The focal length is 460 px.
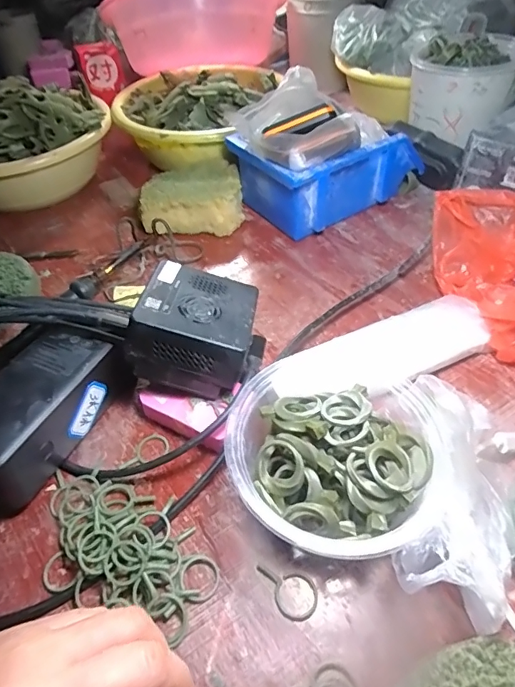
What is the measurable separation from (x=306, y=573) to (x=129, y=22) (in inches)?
26.72

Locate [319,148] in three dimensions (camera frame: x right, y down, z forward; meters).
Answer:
(0.054, -0.172, 0.396)

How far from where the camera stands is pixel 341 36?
60.0 centimetres

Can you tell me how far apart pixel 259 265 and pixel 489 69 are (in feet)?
0.99

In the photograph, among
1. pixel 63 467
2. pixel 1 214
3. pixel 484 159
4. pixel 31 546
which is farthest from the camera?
pixel 1 214

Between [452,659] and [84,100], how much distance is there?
61.7 centimetres

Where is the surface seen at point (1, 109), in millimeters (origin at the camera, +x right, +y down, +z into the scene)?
(-279, -255, 471)

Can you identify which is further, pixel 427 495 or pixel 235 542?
pixel 235 542

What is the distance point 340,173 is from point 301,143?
0.07 m

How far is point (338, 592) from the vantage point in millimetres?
262

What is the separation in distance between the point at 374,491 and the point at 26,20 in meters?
1.17

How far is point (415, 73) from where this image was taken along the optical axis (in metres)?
0.49

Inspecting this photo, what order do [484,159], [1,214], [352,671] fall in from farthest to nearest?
[1,214] → [484,159] → [352,671]

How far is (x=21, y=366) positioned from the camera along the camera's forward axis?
30.1 centimetres

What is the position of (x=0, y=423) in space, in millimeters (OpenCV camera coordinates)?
(-151, 46, 270)

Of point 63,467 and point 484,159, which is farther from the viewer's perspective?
point 484,159

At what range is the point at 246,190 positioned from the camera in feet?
1.66

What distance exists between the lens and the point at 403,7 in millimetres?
630

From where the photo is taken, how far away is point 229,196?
1.499ft

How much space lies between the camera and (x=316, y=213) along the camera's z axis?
1.503ft

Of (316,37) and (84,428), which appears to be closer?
(84,428)

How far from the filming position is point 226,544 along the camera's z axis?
278 mm

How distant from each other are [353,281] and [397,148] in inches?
6.12
